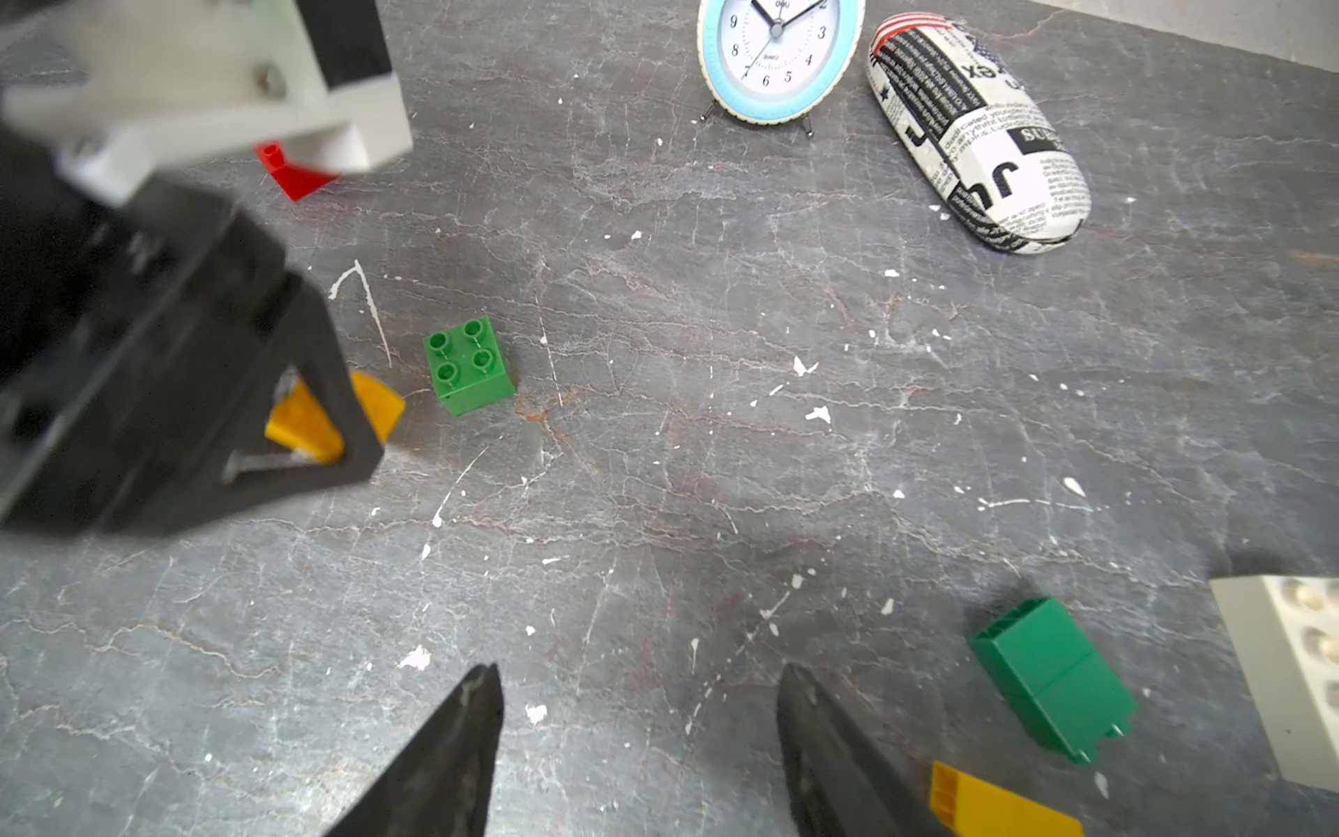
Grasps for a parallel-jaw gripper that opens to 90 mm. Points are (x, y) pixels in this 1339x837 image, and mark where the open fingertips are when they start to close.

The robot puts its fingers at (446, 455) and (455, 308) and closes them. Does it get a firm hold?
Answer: Yes

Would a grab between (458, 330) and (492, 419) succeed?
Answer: Yes

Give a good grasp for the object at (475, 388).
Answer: [[419, 392], [529, 352]]

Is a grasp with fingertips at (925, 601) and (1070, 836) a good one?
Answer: No

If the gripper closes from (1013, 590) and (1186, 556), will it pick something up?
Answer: No

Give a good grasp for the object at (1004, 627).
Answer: [[990, 723], [1098, 641]]

